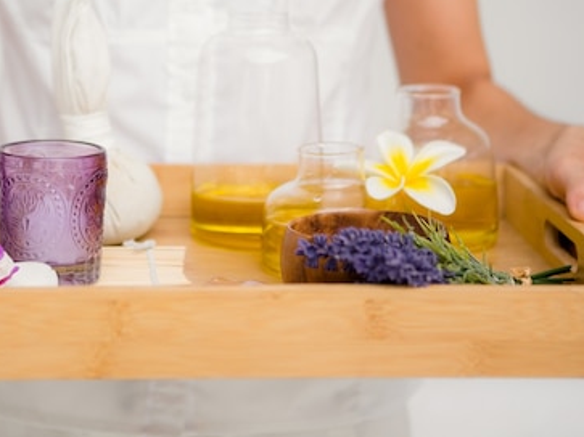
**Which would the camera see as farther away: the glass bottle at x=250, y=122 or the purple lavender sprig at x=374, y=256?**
glass bottle

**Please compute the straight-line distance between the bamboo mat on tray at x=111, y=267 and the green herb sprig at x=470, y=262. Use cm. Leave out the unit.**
17.8

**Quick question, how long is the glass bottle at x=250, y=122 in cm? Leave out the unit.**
13.1

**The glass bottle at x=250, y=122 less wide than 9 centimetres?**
Yes

